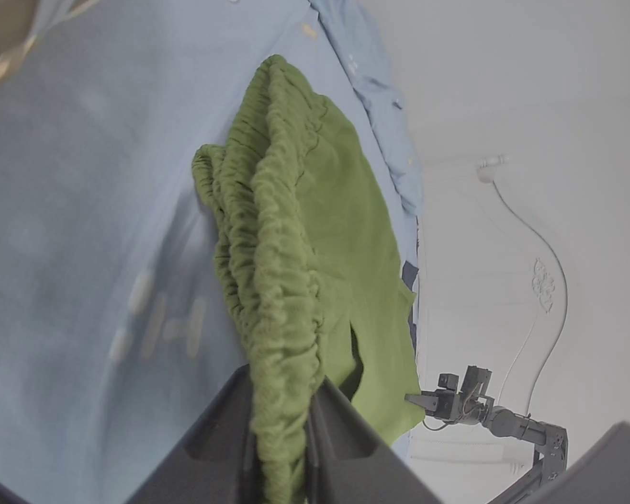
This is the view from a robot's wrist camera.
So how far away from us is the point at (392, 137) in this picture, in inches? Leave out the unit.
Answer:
24.0
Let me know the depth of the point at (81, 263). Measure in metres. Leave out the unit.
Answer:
0.059
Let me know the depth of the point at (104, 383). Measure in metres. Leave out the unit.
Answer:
0.060
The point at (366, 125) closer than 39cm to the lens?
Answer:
no
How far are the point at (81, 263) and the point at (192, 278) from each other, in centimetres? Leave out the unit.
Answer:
4.7
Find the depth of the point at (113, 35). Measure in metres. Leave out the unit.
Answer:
0.061
